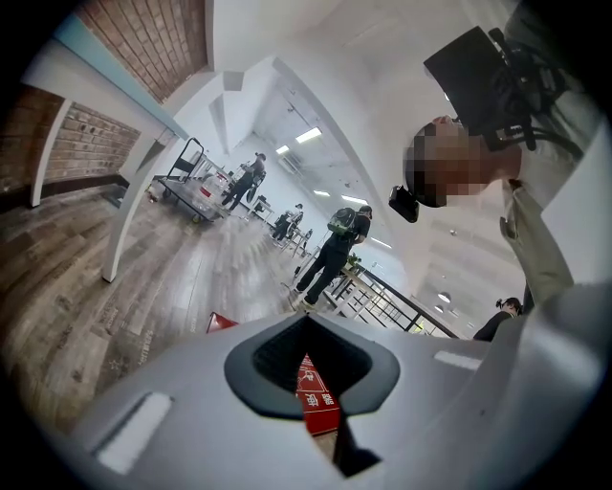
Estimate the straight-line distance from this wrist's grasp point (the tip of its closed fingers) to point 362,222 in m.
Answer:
2.11

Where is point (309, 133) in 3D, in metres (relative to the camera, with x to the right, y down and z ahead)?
(0.102, -2.857, 3.215)

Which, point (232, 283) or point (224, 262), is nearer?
point (232, 283)

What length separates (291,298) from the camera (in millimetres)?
1837

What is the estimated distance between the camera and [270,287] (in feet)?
5.56

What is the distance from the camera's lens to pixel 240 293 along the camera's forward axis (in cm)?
118.0

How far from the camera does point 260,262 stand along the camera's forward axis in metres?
2.18

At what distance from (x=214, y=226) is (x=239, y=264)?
88.4 cm

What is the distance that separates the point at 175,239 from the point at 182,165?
1176 millimetres

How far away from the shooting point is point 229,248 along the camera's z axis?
177.9cm

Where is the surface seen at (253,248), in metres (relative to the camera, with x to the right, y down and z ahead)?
(-0.942, 0.092, 2.548)

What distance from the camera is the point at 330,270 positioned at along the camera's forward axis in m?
2.11

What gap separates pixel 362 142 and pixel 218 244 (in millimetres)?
2491

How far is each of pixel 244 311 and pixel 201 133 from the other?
9.802 ft

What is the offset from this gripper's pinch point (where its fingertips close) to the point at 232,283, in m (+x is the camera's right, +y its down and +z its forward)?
(-0.673, 0.318, 1.105)

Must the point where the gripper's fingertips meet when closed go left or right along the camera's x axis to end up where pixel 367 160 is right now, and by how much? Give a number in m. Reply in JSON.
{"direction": "right", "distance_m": 0.975}

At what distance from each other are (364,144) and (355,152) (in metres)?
0.24

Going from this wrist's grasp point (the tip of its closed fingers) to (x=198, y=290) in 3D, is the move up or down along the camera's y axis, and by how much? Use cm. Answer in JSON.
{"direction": "down", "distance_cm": 27.2}

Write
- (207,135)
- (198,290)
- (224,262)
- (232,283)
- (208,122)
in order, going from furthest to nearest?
(207,135), (208,122), (224,262), (232,283), (198,290)

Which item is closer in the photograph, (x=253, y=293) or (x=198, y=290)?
(x=198, y=290)

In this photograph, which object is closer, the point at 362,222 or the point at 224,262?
the point at 224,262

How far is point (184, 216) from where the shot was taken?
4.795 ft

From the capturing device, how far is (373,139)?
186.9cm

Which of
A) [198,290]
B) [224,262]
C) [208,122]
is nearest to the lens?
[198,290]

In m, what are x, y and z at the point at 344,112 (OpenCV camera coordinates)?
(0.538, -1.794, 1.533)

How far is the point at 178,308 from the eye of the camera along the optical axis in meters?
0.60

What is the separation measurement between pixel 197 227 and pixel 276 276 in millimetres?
1318
